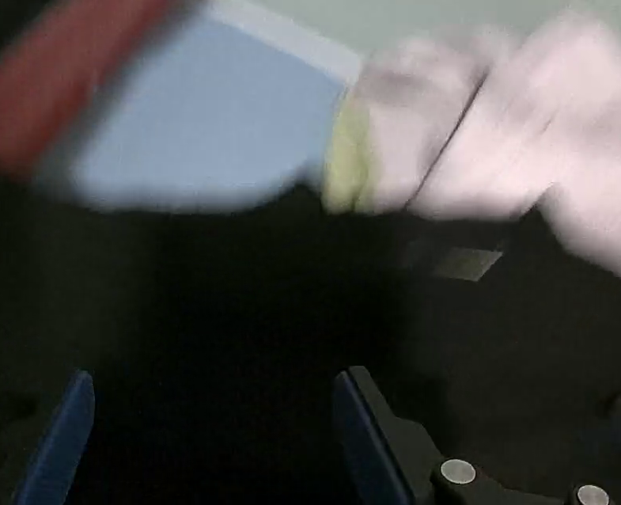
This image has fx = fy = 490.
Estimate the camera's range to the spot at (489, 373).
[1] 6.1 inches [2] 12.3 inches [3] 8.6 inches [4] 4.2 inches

[3] 8.6 inches

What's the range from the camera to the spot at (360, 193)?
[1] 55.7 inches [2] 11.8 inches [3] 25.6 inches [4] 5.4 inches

[2] 11.8 inches

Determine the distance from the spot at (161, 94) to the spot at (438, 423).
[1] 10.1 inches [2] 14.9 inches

[1] 10.1 inches

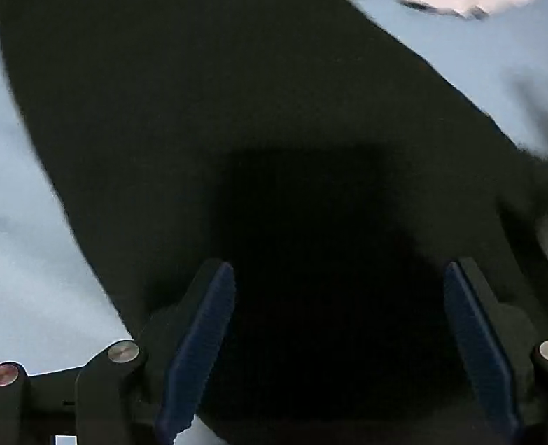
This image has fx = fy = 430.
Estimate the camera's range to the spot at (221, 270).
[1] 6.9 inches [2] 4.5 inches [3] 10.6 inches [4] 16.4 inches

[2] 4.5 inches

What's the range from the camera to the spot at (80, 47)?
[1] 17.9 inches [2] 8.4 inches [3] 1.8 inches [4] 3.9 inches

[2] 8.4 inches

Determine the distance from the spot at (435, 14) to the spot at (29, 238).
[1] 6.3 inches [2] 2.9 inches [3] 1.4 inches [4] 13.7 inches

[4] 13.7 inches

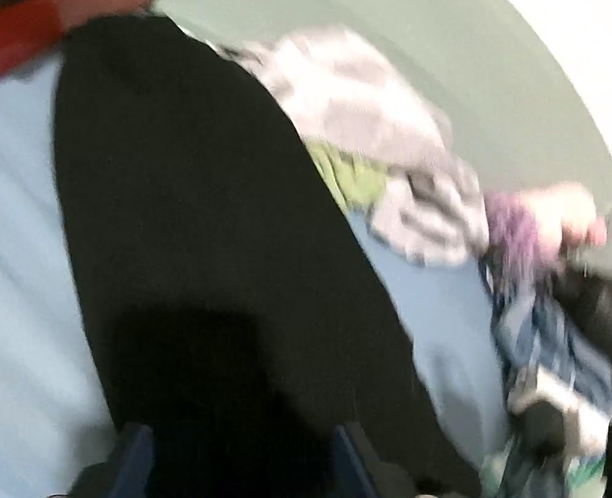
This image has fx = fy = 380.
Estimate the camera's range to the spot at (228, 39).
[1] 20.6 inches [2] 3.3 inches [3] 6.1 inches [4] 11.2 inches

[1] 20.6 inches

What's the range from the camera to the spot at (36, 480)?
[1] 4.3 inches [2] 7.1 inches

[1] 4.3 inches

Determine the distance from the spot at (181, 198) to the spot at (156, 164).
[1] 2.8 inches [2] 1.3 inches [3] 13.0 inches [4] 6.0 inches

[2] 1.3 inches

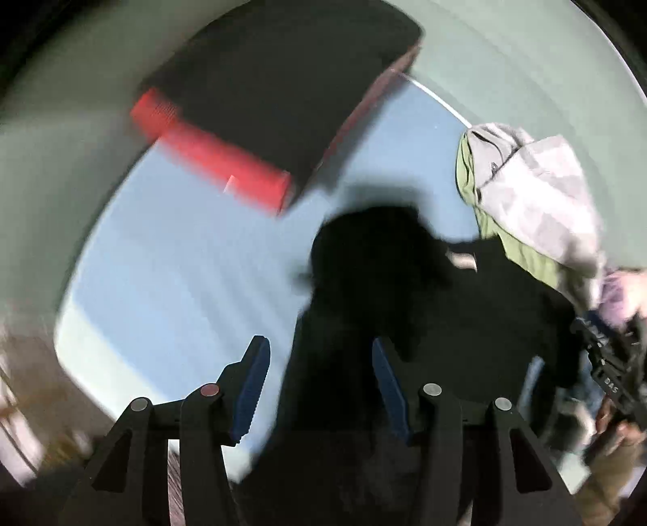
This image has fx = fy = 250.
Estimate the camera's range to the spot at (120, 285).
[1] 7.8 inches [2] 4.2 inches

[1] 7.8 inches

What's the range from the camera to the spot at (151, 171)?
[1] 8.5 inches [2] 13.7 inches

[1] 8.5 inches

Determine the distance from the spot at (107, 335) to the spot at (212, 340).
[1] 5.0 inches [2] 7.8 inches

[1] 5.0 inches

